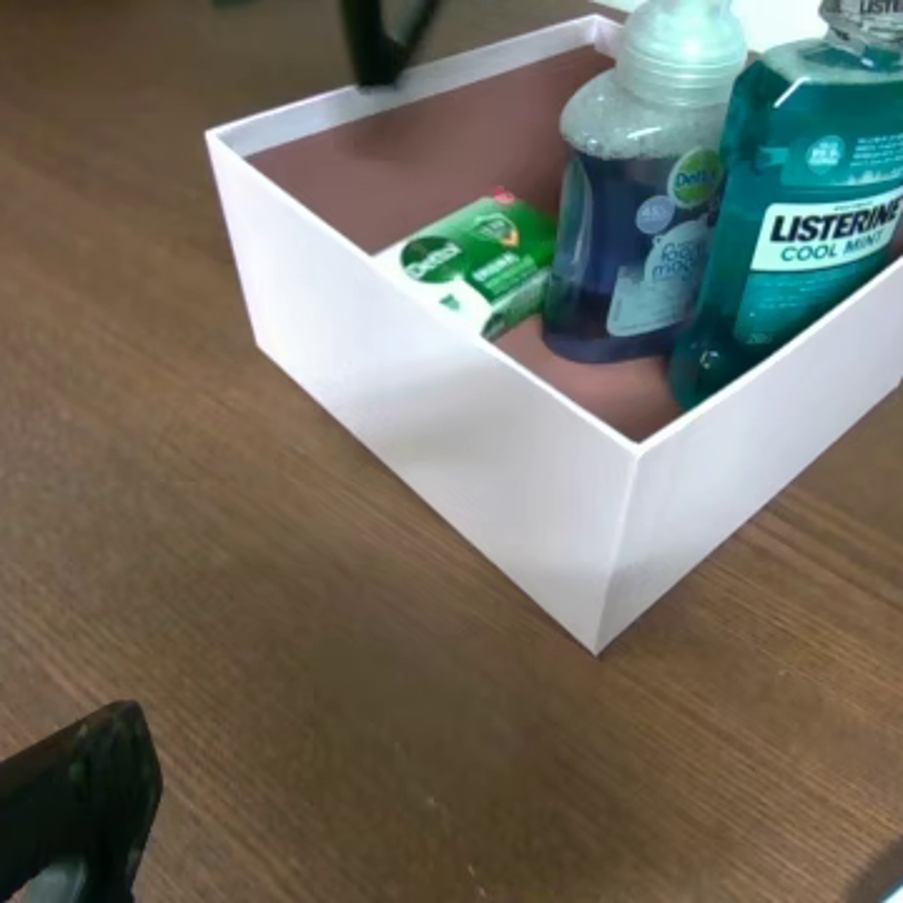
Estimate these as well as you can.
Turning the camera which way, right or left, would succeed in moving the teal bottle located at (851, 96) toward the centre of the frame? Right.
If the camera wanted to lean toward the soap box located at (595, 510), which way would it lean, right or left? Right.
